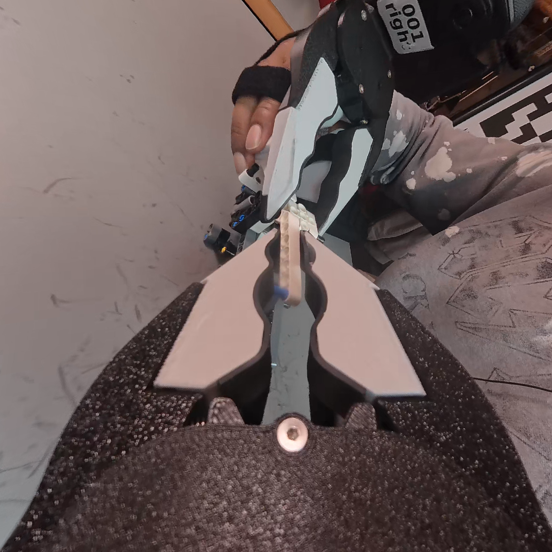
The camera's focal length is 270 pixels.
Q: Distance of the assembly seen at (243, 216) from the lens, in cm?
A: around 16.9 cm
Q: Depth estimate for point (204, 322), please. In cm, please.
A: around 8.3 cm
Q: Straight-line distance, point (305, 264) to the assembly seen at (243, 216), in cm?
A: around 6.7 cm
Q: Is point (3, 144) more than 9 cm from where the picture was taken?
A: yes
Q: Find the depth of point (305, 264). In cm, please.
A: around 12.2 cm
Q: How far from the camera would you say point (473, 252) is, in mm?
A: around 300 mm
